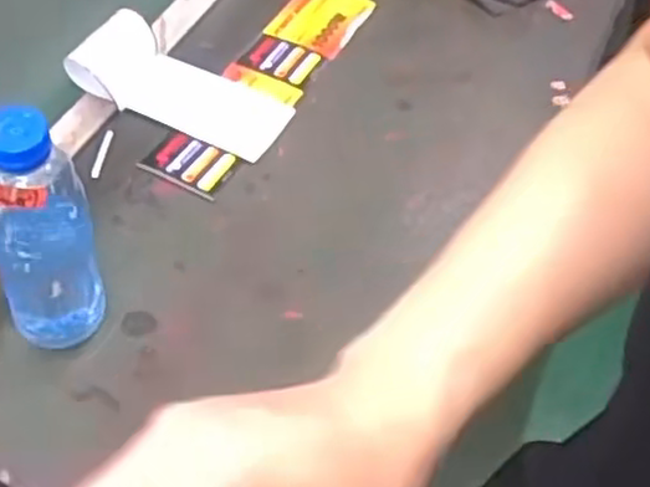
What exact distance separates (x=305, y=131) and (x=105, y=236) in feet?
0.720

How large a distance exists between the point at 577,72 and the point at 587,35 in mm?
56

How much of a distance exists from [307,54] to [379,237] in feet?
0.763

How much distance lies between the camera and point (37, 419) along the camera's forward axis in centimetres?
61.6

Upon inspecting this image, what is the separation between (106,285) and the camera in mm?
688

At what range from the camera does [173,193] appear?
29.76 inches

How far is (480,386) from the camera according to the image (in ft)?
1.021

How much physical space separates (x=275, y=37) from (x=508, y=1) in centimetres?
26.3

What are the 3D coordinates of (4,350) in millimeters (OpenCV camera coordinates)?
(-249, 84, 659)

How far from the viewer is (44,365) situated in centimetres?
65.5

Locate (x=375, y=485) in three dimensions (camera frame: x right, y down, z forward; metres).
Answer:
(0.014, 0.072, 0.275)

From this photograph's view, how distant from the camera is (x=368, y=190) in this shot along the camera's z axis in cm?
78.4

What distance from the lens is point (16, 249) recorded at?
1.953 feet

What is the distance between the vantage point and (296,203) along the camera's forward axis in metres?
0.765

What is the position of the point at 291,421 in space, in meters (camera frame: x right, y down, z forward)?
(-0.011, 0.053, 0.266)

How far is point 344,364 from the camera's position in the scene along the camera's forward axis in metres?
0.326

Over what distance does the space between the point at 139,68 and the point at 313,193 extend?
216mm
